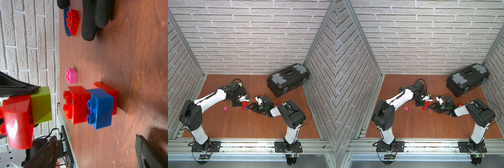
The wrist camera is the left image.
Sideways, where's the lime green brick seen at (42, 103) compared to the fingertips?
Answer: 6.4 cm left
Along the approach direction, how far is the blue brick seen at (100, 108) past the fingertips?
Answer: around 1.9 cm
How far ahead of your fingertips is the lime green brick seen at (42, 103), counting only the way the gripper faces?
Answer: around 3.2 cm
